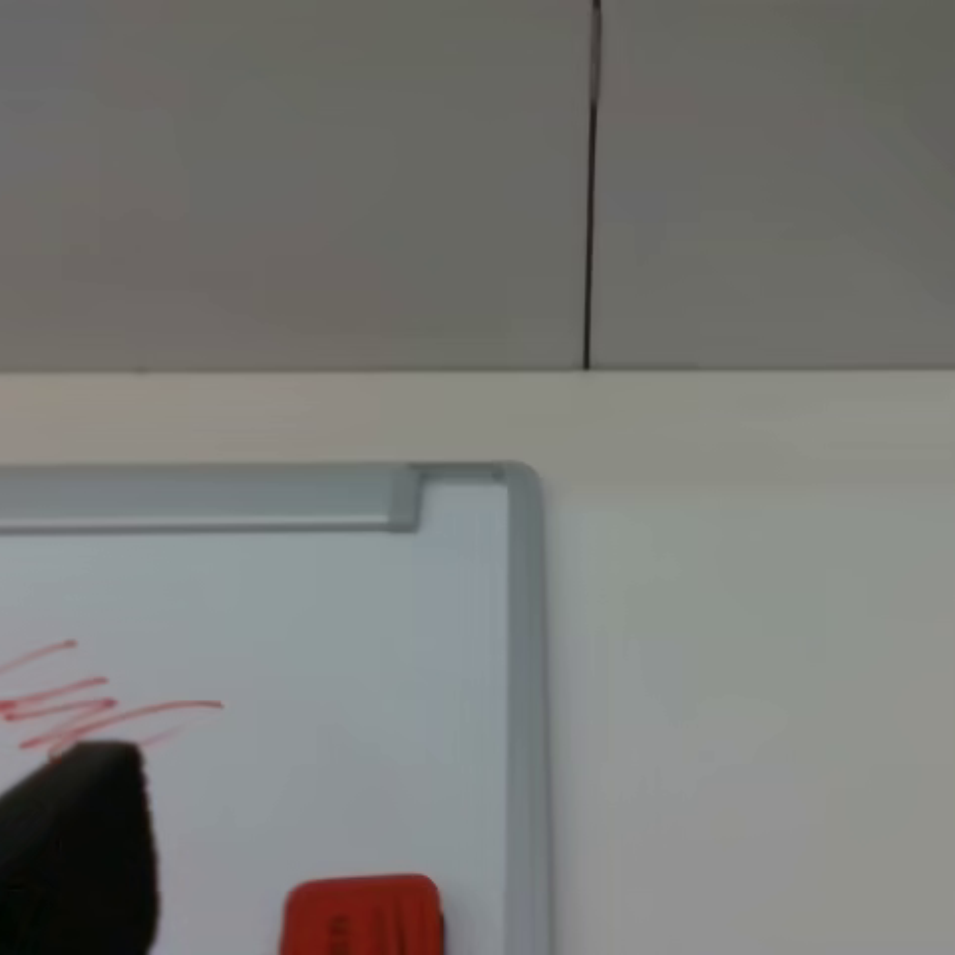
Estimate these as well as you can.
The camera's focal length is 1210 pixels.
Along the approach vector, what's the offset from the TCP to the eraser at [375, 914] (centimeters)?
24.1 cm

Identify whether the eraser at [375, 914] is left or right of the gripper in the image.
Left

